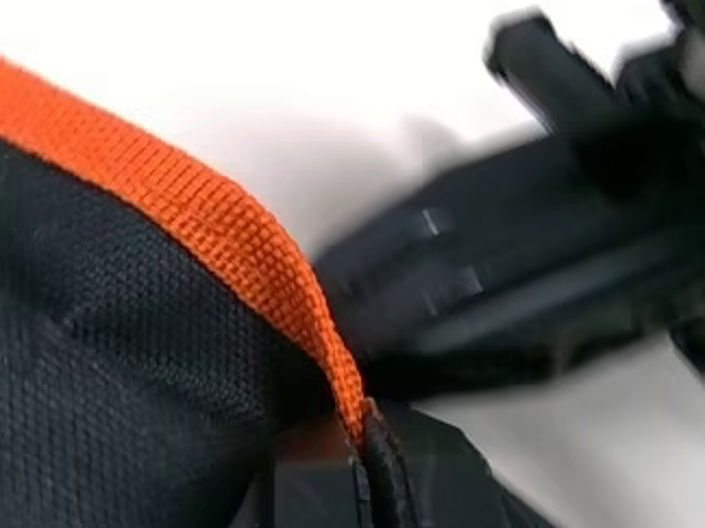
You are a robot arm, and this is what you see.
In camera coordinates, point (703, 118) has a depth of 5.0 inches.
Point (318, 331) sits 3.9 inches from the camera.
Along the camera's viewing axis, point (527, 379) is 4.5 inches out.
